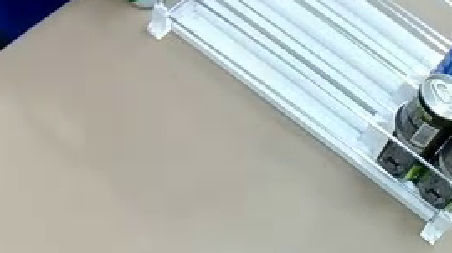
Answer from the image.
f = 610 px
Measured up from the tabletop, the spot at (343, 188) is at 0.0 cm.
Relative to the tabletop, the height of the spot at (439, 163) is 7.4 cm.
